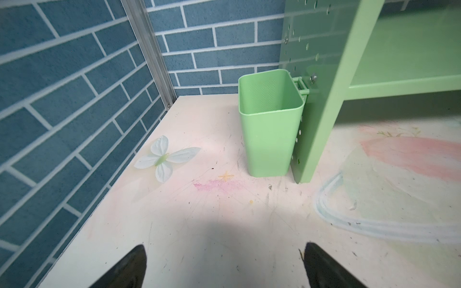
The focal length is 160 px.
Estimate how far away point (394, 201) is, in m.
0.188
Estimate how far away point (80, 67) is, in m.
0.268
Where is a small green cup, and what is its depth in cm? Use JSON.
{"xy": [269, 119], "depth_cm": 16.2}
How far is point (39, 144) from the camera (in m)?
0.225
